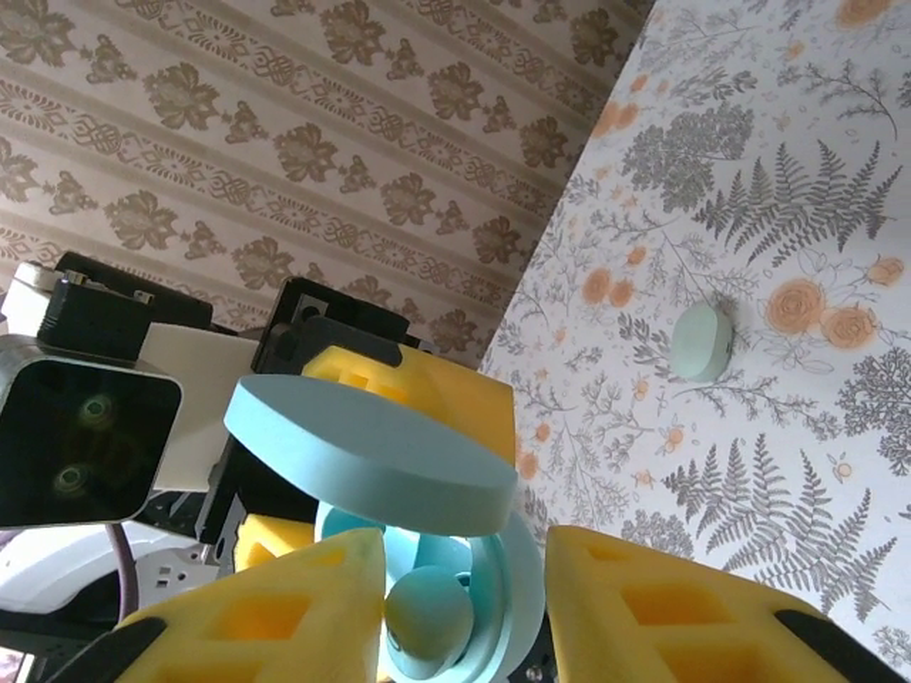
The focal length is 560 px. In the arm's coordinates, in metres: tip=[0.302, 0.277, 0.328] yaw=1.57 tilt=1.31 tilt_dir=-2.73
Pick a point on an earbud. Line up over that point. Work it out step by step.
Earbud: at (429, 616)
Going straight down, the gripper lands at: (489, 556)
Error right in the picture ≈ -0.005 m
Error up in the picture ≈ -0.009 m
Picture right, in the arm's axes = (cos(yaw), sin(yaw)) = (cos(1.57), sin(1.57)) = (0.001, 1.000)
Picture up, in the arm's axes = (-sin(yaw), cos(yaw)) = (-1.000, 0.001)
Move = error right × picture right + error up × picture up = -0.005 × (0.001, 1.000) + (-0.009) × (-1.000, 0.001) = (0.009, -0.005) m
Target = tip + move = (0.302, 0.277) + (0.009, -0.005) = (0.311, 0.272) m
Distance to move = √(0.009² + (-0.005)²) = 0.010 m
Already lined up (within 0.02 m)? 0.010 < 0.02, so yes
